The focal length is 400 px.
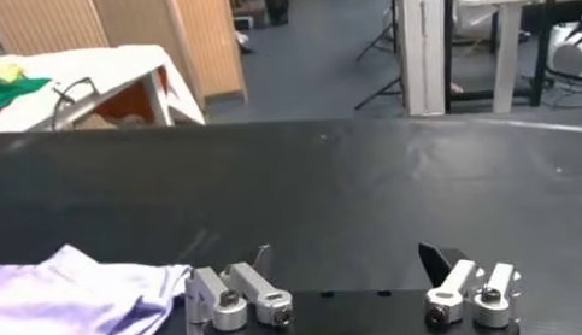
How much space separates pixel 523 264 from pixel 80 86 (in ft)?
3.259

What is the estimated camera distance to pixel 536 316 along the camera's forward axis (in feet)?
0.853

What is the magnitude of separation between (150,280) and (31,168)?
335mm

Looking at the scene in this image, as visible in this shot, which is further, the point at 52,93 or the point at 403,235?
the point at 52,93

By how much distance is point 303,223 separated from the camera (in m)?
0.382

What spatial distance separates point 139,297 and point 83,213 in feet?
0.600

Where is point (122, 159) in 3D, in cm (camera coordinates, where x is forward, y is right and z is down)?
(54.9, -22.2, -1.1)

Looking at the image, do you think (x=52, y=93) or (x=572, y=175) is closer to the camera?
(x=572, y=175)

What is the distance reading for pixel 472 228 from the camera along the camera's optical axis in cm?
33.6

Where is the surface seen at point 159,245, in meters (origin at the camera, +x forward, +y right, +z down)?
(0.392, -0.124, 0.074)

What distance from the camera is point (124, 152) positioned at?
565 millimetres

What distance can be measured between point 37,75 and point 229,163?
736 mm

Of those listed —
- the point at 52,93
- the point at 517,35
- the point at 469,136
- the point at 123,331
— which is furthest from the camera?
the point at 517,35

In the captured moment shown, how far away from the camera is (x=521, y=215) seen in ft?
1.111

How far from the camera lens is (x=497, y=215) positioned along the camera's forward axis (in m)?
0.344

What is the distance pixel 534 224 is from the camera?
0.327 metres

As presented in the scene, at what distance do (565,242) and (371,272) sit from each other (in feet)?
0.531

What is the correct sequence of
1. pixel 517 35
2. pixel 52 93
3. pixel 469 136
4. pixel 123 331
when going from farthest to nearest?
pixel 517 35
pixel 52 93
pixel 469 136
pixel 123 331

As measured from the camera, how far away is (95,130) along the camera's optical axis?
64.0 centimetres

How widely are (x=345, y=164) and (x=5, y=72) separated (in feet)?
2.783

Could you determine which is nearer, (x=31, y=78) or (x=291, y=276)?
(x=291, y=276)

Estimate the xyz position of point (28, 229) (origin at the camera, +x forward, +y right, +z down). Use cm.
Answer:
(45.1, -27.9, 6.6)

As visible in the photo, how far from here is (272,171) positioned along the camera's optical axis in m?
0.464
